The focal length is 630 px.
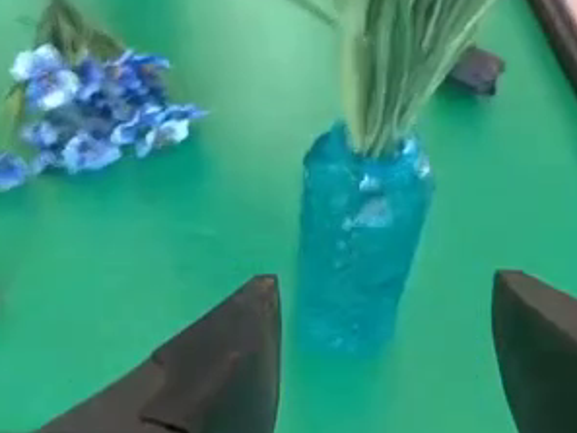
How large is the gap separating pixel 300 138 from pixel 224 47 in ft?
0.38

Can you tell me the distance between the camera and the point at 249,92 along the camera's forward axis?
1.525 ft

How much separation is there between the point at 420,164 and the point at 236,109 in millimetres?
228

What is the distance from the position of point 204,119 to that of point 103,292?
0.486ft

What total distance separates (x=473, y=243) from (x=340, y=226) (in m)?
0.15

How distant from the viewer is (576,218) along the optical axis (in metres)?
0.39

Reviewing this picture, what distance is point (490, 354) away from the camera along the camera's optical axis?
33.5cm

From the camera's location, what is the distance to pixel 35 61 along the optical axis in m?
0.36

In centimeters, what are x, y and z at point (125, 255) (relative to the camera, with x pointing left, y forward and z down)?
(9.5, 37.3, 2.2)

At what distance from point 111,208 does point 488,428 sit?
25.0 cm

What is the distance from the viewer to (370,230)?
0.25m

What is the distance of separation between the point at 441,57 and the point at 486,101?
0.920 ft

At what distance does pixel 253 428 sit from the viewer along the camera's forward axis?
0.271ft

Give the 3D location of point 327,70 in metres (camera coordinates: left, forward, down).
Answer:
(-0.030, 0.481, -0.112)

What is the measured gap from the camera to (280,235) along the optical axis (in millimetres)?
383

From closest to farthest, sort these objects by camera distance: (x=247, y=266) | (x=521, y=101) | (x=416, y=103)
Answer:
(x=416, y=103) → (x=247, y=266) → (x=521, y=101)

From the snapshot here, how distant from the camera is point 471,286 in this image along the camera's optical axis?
362 millimetres

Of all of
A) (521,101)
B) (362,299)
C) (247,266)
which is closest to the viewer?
(362,299)

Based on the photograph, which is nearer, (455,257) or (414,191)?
(414,191)

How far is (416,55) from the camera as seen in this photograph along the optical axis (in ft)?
0.65

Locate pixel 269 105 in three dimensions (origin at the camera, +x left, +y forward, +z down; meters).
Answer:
(0.014, 0.456, -0.080)

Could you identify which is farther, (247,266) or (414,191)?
(247,266)

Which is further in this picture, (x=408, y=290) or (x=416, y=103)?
(x=408, y=290)
